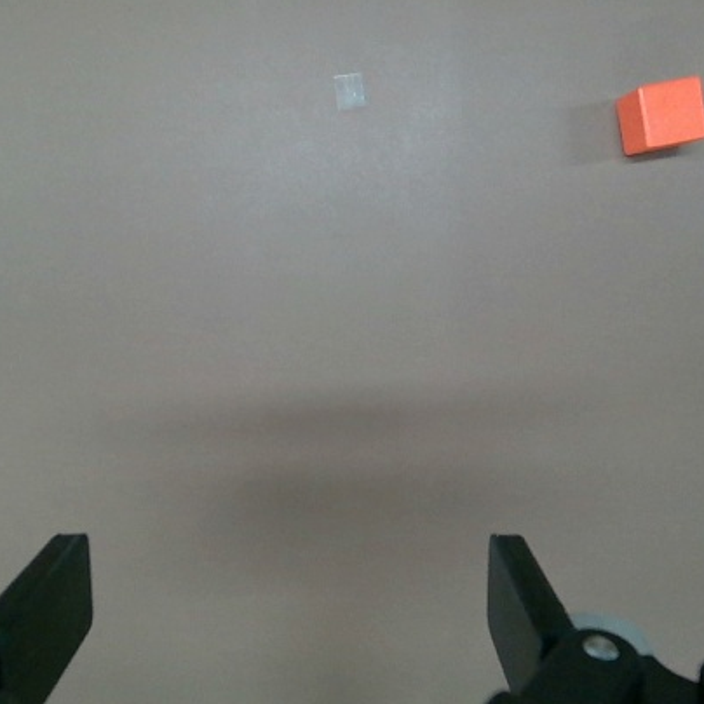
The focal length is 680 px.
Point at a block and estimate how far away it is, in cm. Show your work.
Pixel: (661, 115)
Endpoints: (656, 84), (668, 147)
Size in the image = √((668 − 656)² + (147 − 84)²) = 64 px
Real size ≈ 5.1 cm
Distance from the camera = focal length × real size / size in the image = 680 × 5.1 / 64 = 54.2 cm
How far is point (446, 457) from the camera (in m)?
0.601
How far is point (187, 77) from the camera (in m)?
0.582
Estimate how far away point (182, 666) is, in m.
0.624
